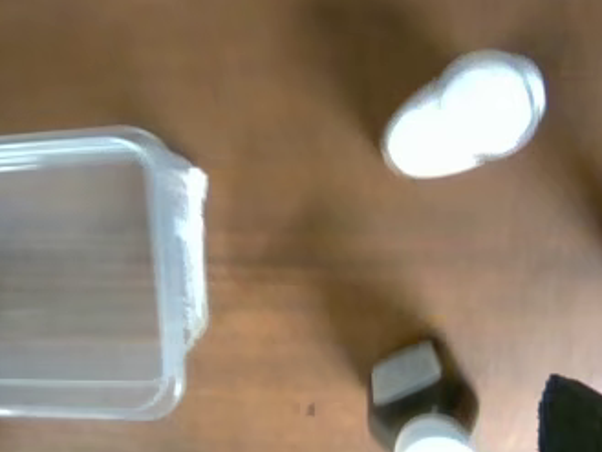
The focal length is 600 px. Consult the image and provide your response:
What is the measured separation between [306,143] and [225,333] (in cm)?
12.4

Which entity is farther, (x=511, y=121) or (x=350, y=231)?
(x=350, y=231)

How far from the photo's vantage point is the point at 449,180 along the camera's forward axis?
34.0 cm

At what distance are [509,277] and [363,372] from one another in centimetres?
9.6

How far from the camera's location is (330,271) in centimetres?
35.1

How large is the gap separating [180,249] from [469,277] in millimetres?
161

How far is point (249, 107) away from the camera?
345 millimetres

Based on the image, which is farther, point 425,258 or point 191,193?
point 425,258

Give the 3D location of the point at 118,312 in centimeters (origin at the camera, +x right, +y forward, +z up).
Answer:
(-11.6, 36.6, -5.5)

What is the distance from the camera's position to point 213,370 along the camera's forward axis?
36.5 cm

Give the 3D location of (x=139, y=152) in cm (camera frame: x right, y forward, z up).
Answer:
(-7.1, 25.2, 3.2)

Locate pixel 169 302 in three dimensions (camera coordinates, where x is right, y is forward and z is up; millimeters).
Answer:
(-60, 263, -35)

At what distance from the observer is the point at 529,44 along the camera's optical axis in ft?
1.082

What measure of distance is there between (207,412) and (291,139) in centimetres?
17.5

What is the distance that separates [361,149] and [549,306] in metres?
0.131

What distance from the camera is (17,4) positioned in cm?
35.1

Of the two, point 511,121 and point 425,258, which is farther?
point 425,258

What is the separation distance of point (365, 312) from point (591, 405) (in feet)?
0.877

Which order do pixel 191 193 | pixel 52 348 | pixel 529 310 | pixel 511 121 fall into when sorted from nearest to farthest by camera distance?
1. pixel 511 121
2. pixel 191 193
3. pixel 529 310
4. pixel 52 348

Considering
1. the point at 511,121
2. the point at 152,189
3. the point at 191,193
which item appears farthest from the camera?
the point at 191,193

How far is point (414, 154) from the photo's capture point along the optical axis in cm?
26.4

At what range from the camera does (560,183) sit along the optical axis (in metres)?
0.336

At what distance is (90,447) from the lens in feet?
1.240
